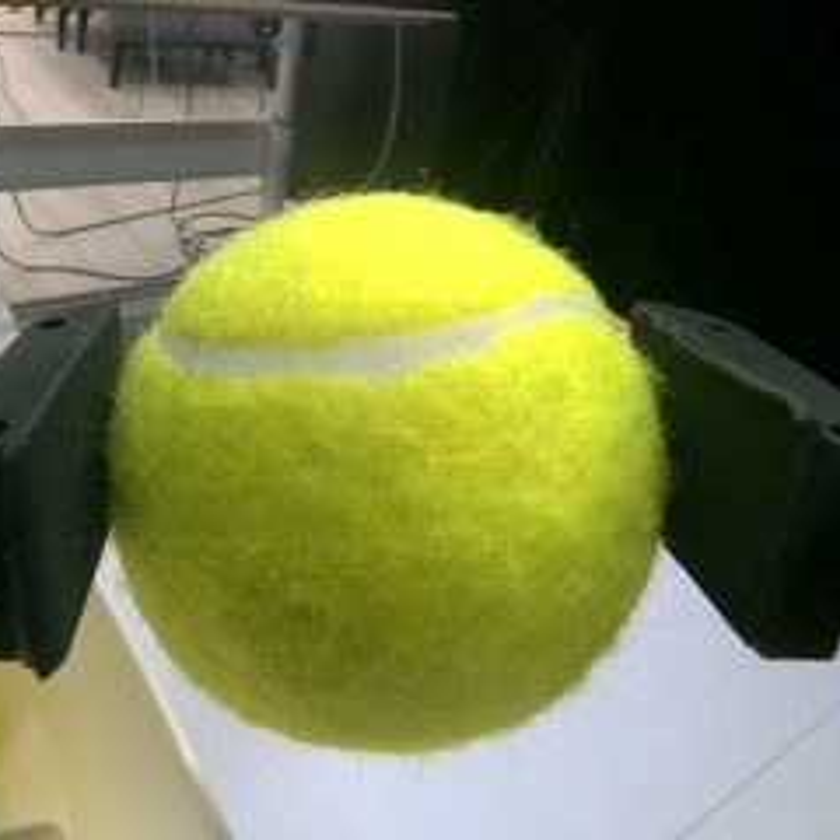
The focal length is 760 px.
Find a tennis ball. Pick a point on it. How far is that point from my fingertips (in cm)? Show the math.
Where the fingertips would meet: pixel (358, 387), depth ~ 10.8 cm
Tennis ball: pixel (390, 449), depth ~ 5.8 cm
Forward = object depth - fingertip depth = 5.8 - 10.8 = -5.0 cm
Right of the fingertips ~ 0.0 cm
Down from the fingertips ~ 0.7 cm
Total distance = sqrt(forward**2 + right**2 + down**2) = sqrt((-5.0)**2 + 0.0**2 + 0.7**2) = 5.0 cm
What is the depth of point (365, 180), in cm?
205.7
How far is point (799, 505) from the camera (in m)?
0.072
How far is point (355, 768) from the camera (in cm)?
30.4
